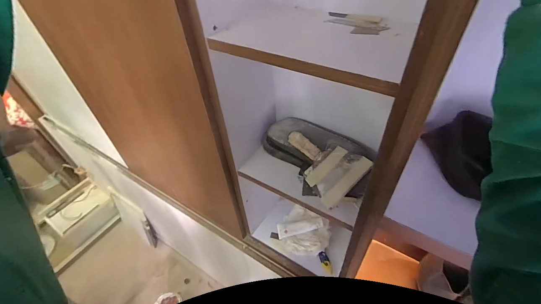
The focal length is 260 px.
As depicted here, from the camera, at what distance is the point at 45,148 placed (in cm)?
224.3

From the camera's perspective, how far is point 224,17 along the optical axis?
0.47 metres

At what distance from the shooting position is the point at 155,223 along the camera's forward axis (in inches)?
62.39

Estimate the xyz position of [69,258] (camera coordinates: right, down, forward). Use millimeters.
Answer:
(-1228, 654, 1618)

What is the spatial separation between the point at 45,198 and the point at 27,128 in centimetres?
60.1

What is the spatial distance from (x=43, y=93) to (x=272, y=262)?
1355 mm

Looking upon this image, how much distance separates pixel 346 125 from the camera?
650 mm

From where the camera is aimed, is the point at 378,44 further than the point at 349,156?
No

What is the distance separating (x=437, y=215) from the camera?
51.0 centimetres

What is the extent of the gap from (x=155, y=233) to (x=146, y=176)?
73.4 cm

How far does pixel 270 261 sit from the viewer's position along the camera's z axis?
941 mm

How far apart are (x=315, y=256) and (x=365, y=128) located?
0.50 metres

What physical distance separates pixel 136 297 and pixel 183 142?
1.29 m

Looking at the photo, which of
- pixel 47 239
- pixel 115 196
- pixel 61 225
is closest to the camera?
pixel 115 196

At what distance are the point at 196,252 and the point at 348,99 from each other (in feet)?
3.89

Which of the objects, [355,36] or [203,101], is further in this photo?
[203,101]

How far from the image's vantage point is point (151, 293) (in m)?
1.56

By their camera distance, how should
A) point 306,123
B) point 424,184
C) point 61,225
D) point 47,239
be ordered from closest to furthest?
point 424,184 < point 306,123 < point 61,225 < point 47,239

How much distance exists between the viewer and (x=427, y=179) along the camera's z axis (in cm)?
51.8

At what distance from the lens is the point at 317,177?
0.60 m

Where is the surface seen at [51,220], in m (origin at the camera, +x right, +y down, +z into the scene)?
(-1.536, 0.478, 1.857)

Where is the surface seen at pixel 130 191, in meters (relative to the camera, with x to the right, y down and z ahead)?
(-0.790, 0.226, 1.492)

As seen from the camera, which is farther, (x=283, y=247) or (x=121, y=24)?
(x=283, y=247)
